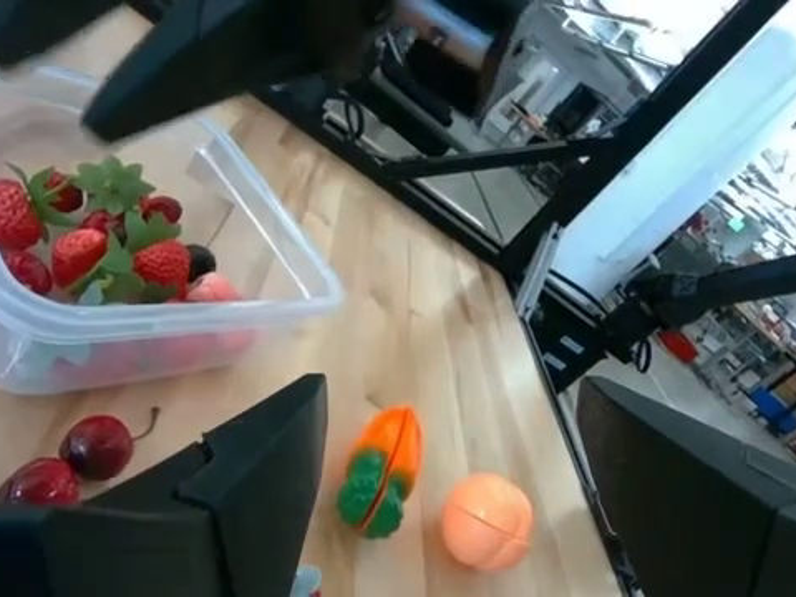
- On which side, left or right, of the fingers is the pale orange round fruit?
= right
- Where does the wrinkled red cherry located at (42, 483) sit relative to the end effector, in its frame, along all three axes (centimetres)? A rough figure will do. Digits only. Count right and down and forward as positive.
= [-13, 6, 5]
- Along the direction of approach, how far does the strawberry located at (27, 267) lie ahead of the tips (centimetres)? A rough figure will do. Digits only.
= 12
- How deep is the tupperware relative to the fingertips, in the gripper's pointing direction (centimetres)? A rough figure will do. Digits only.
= 9
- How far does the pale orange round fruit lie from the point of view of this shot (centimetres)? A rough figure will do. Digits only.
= 30
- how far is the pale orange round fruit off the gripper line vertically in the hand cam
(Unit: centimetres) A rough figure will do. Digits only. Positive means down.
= 16
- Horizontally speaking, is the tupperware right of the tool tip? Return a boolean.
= False
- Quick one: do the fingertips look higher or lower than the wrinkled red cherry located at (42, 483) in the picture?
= Higher
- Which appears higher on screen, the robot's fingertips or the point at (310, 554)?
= The robot's fingertips
